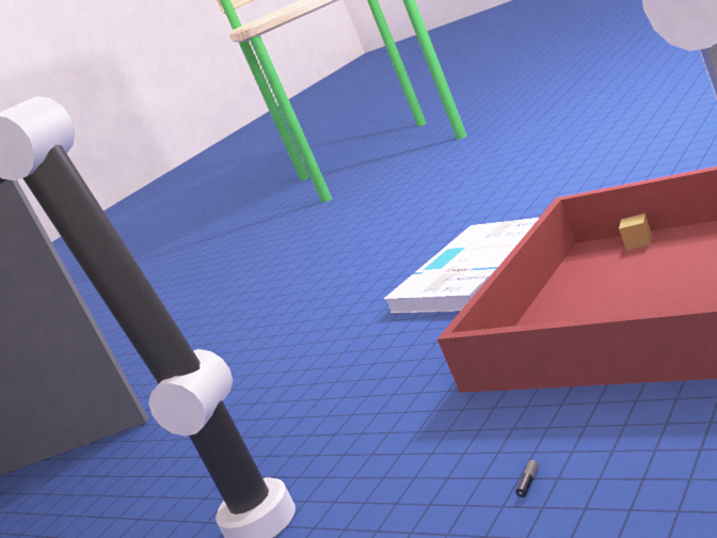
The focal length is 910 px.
Prompt: Quick one: depth of point (92,493)? Use a full sentence.
Response: From where the picture was taken, point (92,493) is about 125 cm away.

Prompt: Say how far the battery at (527,478) is from the cube at (635,232). Use a full sentence.
Response: The distance of the battery at (527,478) from the cube at (635,232) is about 51 cm.

Prompt: Tell me how far it is between point (571,337) and the book at (458,269). Use a full sentence.
Response: distance from point (571,337) to the book at (458,269) is roughly 44 cm

Prompt: How far is the battery at (527,478) from where the picture was taken? Use a full sentence.
Response: The range from the camera to the battery at (527,478) is 86 cm.

